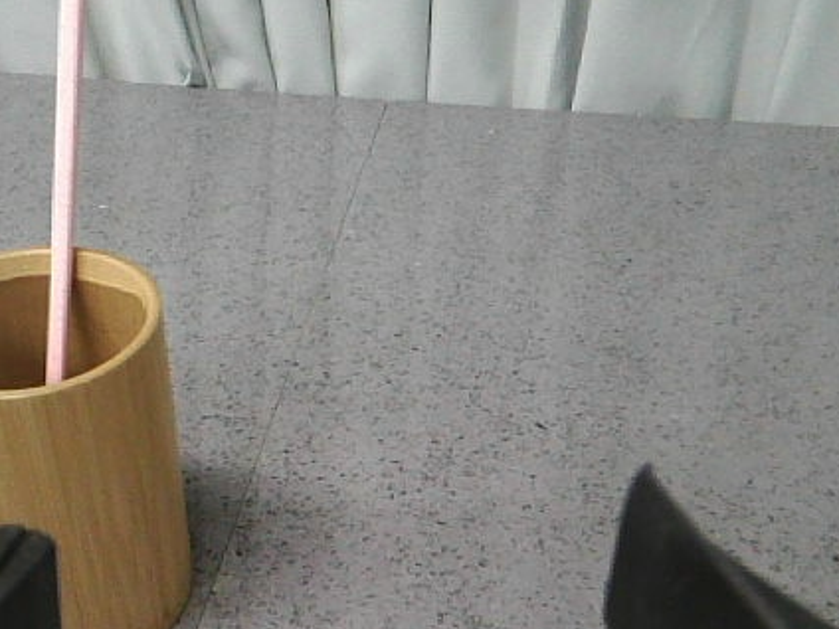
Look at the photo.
[request] How far off are the gripper fingertips from the bamboo holder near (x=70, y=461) in centimeters? Leave out the unit.
[reply] 19.0
